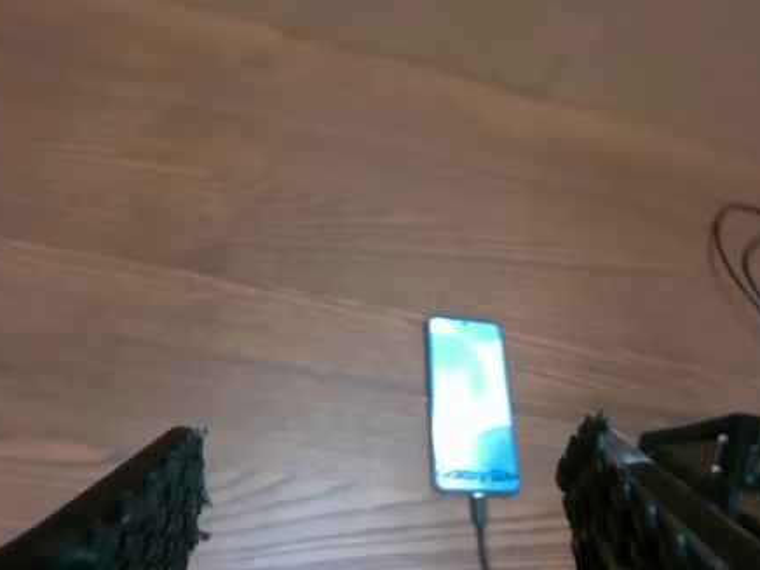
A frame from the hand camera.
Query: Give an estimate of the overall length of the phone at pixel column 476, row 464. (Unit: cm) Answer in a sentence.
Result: Along its longest axis, the phone at pixel column 476, row 464 measures 15.7 centimetres.
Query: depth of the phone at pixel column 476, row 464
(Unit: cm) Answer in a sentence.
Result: Seen from the camera, the phone at pixel column 476, row 464 lies at a depth of 47.6 centimetres.
